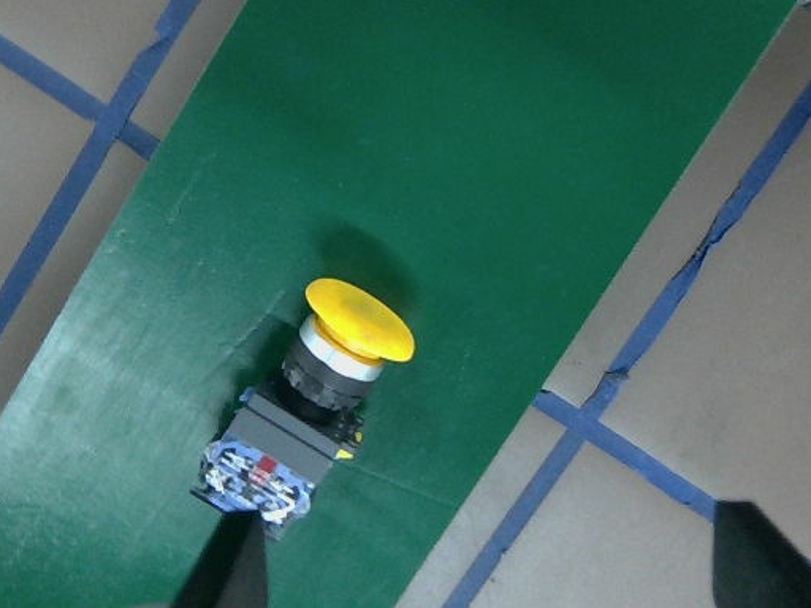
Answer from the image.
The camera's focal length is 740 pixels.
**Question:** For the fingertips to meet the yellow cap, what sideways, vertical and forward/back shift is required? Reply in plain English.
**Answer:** The gripper-frame move from the fingertips to the yellow cap is 3.1cm to the left, 2.5cm up and 7.7cm forward.

